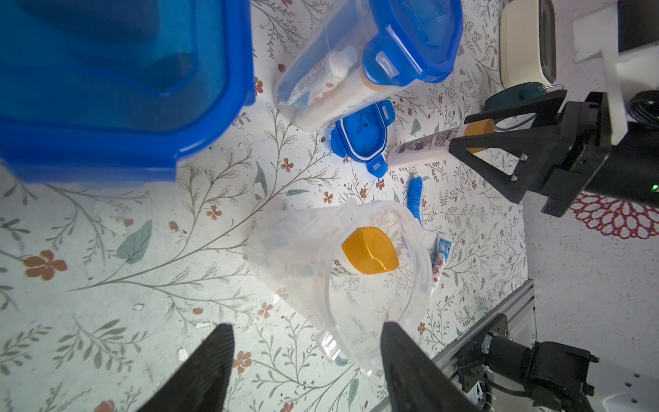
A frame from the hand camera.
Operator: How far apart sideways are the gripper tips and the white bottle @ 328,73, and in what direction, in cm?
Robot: Right by 1.1 centimeters
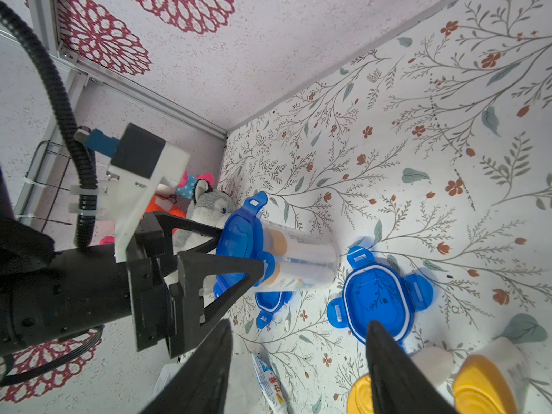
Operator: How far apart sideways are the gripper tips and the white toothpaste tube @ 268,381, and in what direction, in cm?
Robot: Left by 4.8 centimeters
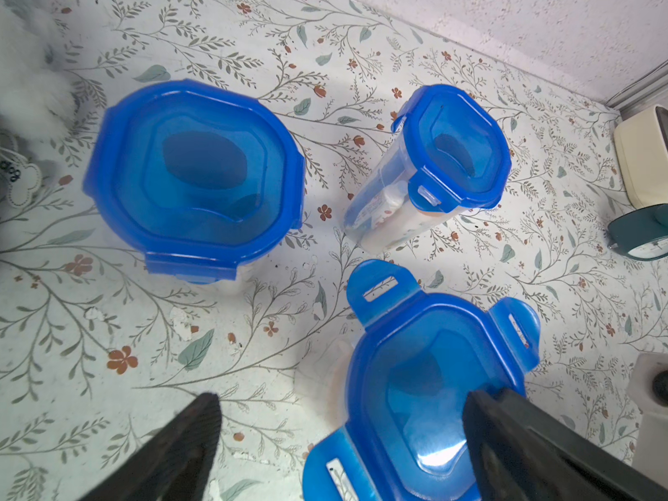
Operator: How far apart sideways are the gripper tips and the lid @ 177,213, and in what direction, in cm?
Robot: Left by 7.3 centimeters
